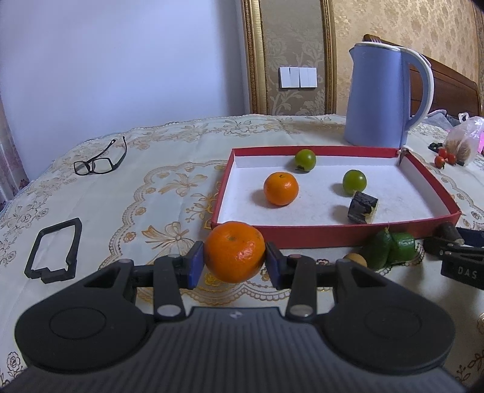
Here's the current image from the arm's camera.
Which one is more in the foreground, the blue kettle at (x=378, y=119) or the red-rimmed white tray at (x=414, y=203)? red-rimmed white tray
In this image, is the large orange at (x=234, y=248) narrower than 2 centimeters? no
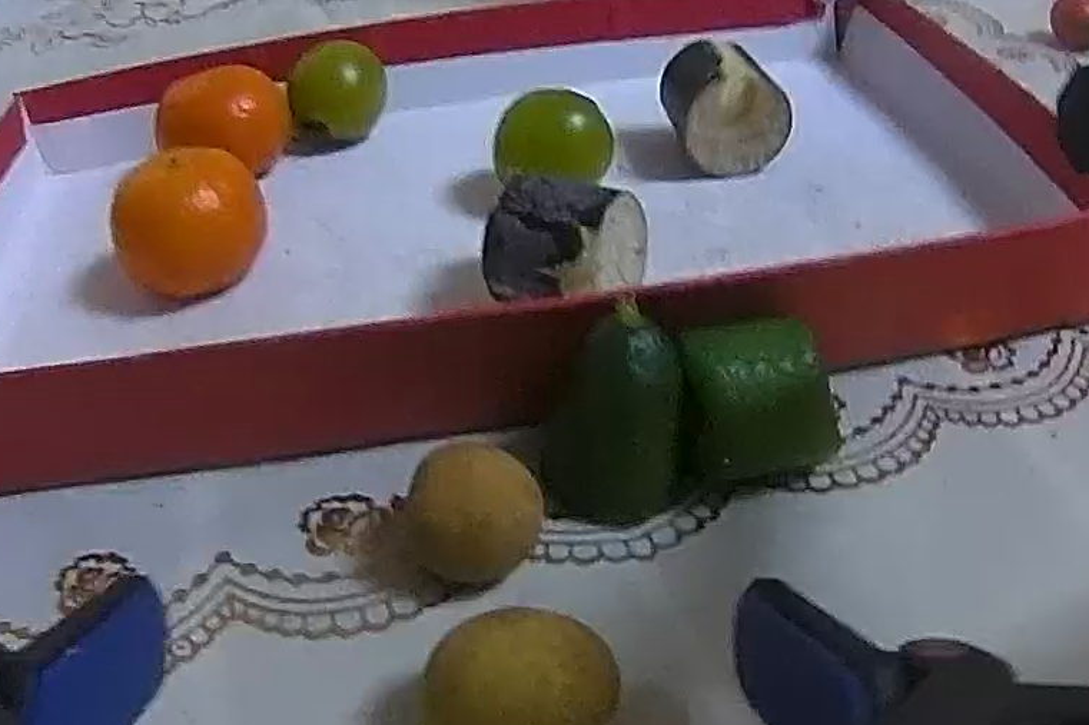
Which one is more in the foreground, the green round fruit at (x=337, y=89) or the red tray at (x=956, y=258)? red tray
In this image, is the green round fruit at (x=337, y=89) narrower than 1 centimeter? no
